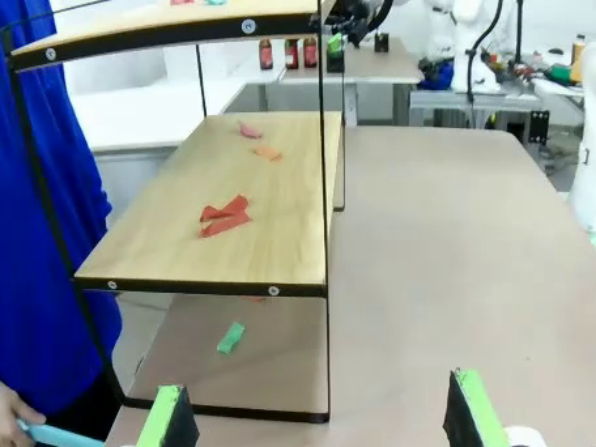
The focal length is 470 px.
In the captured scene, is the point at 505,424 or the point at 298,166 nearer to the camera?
the point at 505,424

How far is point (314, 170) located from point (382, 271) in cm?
18.8

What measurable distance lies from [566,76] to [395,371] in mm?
2100

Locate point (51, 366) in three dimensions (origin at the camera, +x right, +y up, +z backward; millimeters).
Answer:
(-350, -200, -590)

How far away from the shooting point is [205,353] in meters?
0.492

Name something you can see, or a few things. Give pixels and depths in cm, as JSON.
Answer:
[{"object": "shelf", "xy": [243, 200], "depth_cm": 43.2}, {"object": "teal duster", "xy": [60, 435], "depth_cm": 55.8}]

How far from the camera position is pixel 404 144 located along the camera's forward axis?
978mm

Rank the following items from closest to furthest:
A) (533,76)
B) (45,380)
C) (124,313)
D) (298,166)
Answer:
(298,166) → (45,380) → (124,313) → (533,76)

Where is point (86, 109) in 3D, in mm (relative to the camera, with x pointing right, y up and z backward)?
(-739, 410, -1528)

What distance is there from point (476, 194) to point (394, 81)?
4.498ft

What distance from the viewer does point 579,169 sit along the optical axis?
91.7 centimetres

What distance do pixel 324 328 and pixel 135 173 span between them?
881mm

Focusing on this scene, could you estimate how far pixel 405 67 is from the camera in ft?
7.299

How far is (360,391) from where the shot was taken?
43.6 cm

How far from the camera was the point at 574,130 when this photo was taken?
3.498 metres

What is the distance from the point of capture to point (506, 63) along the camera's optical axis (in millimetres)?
2406

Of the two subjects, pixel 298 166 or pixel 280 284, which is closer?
pixel 280 284

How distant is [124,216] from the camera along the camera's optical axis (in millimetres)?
426
